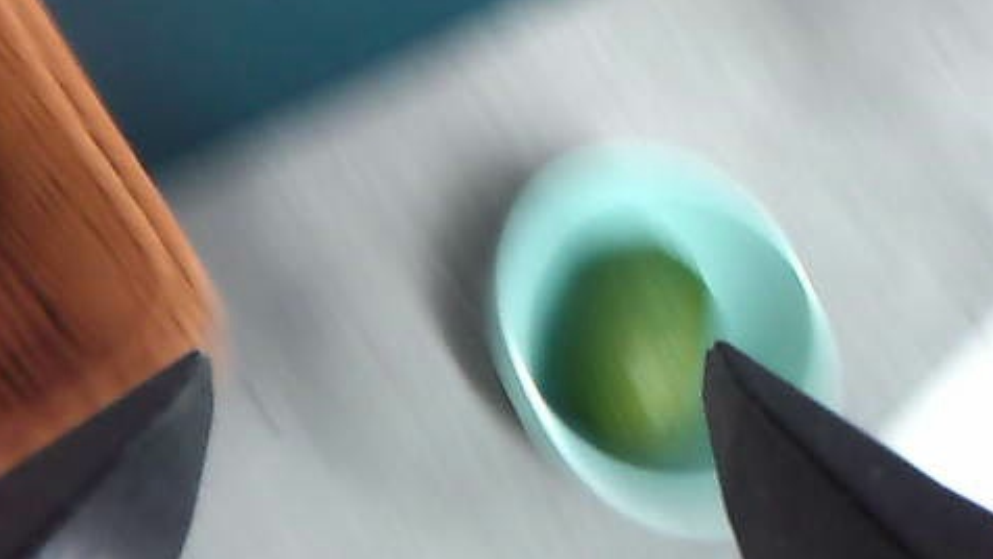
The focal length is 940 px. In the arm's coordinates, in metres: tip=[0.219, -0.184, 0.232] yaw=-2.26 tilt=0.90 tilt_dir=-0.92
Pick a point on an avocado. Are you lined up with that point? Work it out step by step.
Avocado: at (631, 347)
Where the gripper would land if it went straight down: (279, 555)
Gap right in the picture ≈ 0.105 m
Gap up in the picture ≈ 0.062 m
Picture right, in the arm's axes = (cos(yaw), sin(yaw)) = (cos(-2.26), sin(-2.26)) = (-0.636, -0.772)
Picture up, in the arm's axes = (-sin(yaw), cos(yaw)) = (0.772, -0.636)
Move = gap right · picture right + gap up · picture up = 0.105 · (-0.636, -0.772) + 0.062 · (0.772, -0.636) = (-0.019, -0.120) m
Target = tip + move = (0.219, -0.184) + (-0.019, -0.120) = (0.200, -0.304) m
Length of the move = √((-0.019)² + (-0.120)²) = 0.121 m
Lined up (within 0.02 m)? 0.121 ≥ 0.02, so no
